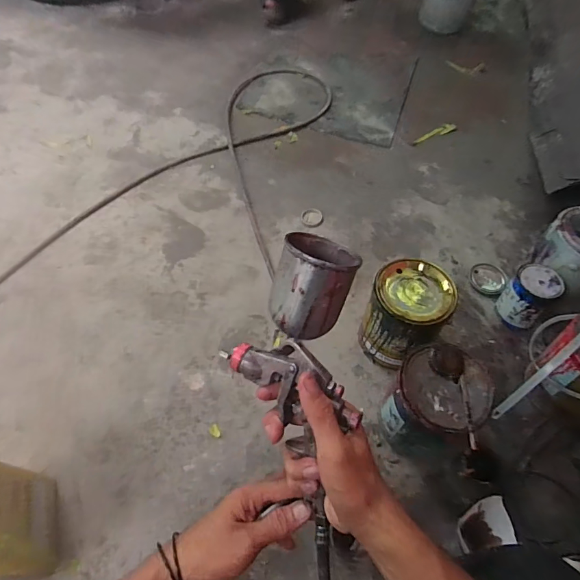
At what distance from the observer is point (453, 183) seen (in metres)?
1.37

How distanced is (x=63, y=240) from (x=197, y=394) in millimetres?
571

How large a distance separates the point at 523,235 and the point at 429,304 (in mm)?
590

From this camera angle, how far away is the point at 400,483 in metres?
0.82

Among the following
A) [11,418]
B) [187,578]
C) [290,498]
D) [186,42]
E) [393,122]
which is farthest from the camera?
[186,42]

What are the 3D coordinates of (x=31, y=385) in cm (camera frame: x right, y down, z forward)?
(-55.7, 20.5, 91.5)

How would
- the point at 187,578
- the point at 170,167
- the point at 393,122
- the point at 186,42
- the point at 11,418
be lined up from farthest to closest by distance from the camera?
1. the point at 186,42
2. the point at 393,122
3. the point at 170,167
4. the point at 11,418
5. the point at 187,578

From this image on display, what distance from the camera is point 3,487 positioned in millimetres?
652

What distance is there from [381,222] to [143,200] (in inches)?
26.96

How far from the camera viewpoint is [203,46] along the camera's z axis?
5.800 feet

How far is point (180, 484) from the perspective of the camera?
0.82 metres

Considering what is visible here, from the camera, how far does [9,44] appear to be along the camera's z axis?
163.0cm

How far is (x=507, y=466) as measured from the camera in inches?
34.19

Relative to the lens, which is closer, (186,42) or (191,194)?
(191,194)

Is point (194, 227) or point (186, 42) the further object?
point (186, 42)

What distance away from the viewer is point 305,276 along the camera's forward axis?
388 mm

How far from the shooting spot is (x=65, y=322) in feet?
3.21

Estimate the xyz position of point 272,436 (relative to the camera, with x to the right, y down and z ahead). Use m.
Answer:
(-0.016, 0.136, 0.391)

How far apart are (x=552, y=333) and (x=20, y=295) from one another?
1236 millimetres

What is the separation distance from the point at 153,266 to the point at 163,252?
5.0cm

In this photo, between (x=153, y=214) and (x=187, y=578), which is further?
(x=153, y=214)

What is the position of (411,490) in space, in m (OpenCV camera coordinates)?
(0.238, 0.394, 0.822)

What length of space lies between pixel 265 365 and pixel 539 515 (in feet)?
2.63
